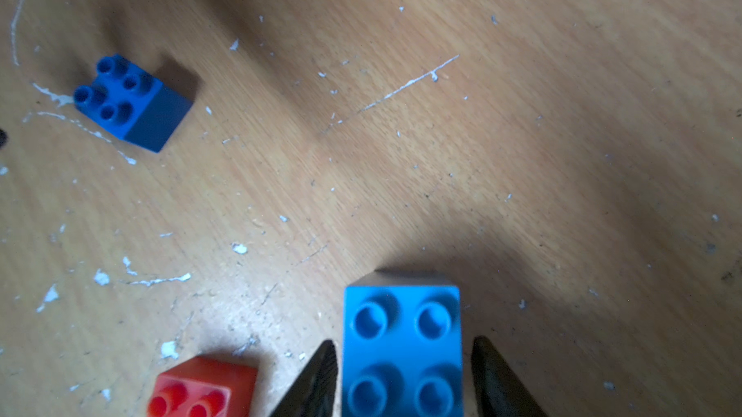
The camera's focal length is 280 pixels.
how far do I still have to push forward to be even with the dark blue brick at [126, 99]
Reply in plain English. The along-axis distance from the fingertips to the dark blue brick at [126, 99] works out to 72 mm.
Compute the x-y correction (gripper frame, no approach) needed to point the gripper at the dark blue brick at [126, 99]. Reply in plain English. To center the dark blue brick at [126, 99] on the tool axis, the gripper moves 130 mm left and 68 mm up.
